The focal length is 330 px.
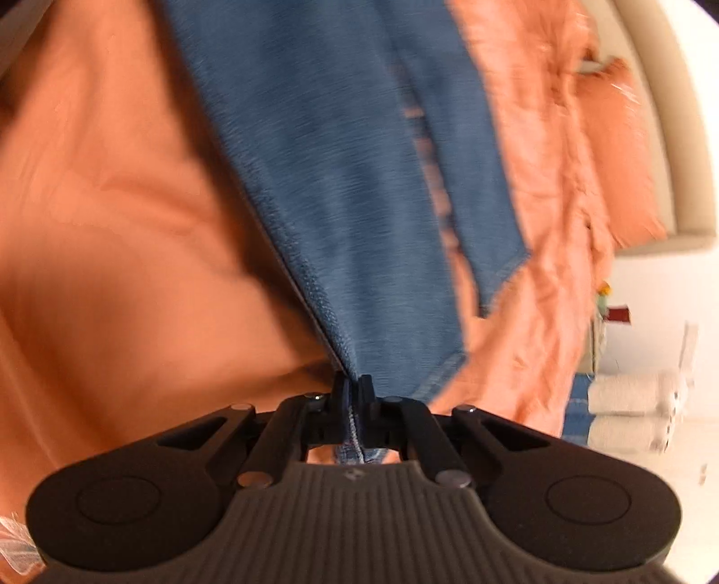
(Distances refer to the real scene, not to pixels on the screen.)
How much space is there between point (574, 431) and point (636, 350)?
0.562 metres

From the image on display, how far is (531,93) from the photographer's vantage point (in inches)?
18.47

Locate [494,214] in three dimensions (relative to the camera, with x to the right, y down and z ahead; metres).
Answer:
(0.152, -0.095, 0.337)

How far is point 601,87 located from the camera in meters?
0.685

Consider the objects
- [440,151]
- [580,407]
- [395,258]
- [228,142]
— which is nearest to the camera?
[228,142]

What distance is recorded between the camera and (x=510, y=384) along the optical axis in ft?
1.131

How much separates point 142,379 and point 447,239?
0.249 m

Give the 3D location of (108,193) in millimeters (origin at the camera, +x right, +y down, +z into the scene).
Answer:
(-107, -47, 110)

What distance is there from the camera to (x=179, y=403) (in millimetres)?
134

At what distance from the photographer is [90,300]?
0.354 ft

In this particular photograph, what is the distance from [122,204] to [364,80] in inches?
6.30

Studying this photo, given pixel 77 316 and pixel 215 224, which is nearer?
pixel 77 316

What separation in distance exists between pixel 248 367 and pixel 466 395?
0.198 m

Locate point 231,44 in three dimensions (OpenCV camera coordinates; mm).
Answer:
(-67, -139, 131)

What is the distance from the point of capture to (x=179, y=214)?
13.2 cm

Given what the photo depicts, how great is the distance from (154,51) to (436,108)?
0.233m

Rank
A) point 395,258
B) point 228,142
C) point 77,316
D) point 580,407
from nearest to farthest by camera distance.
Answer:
point 77,316 → point 228,142 → point 395,258 → point 580,407

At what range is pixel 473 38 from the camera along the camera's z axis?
1.139 ft

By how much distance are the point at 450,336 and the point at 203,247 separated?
19.1 centimetres

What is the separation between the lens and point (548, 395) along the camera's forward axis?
0.401 meters

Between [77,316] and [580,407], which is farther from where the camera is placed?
[580,407]

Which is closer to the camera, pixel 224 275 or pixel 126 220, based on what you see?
pixel 126 220

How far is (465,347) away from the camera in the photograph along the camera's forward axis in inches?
10.55
